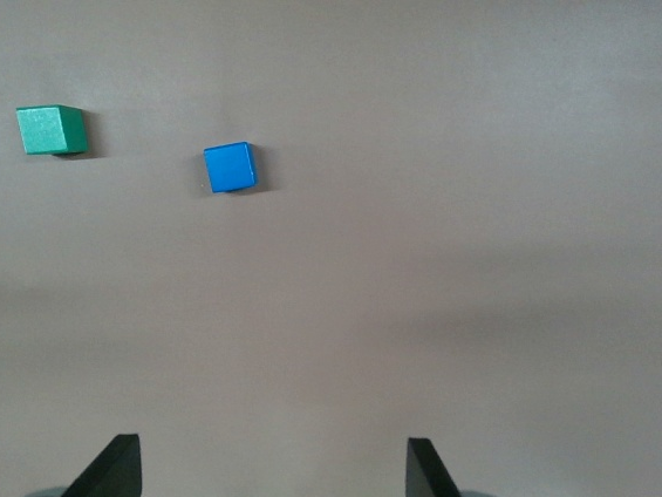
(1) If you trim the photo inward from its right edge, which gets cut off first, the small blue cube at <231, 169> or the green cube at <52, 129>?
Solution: the small blue cube
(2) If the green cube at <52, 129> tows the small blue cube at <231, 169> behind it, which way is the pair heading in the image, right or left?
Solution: left
